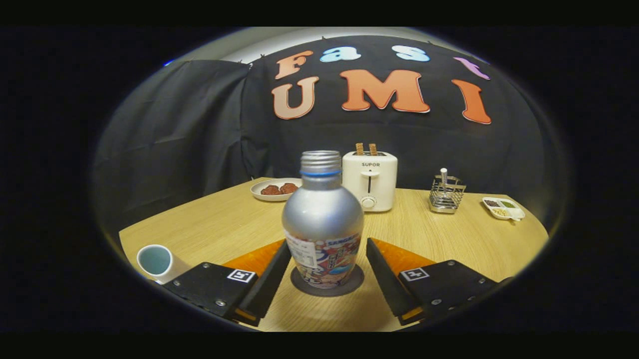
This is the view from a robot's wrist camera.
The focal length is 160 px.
(1) How far into the scene is point column 305, row 135, counting from the camera? Answer in cm.
Solution: 76.4cm.
(2) How far off is the coaster at column 327, row 289 from whoever took this picture? Answer in cm.
Solution: 15.8cm.
(3) Compared to point column 196, row 240, how much farther from the lens is point column 405, row 210? Answer in cm.
Solution: 13.8cm.
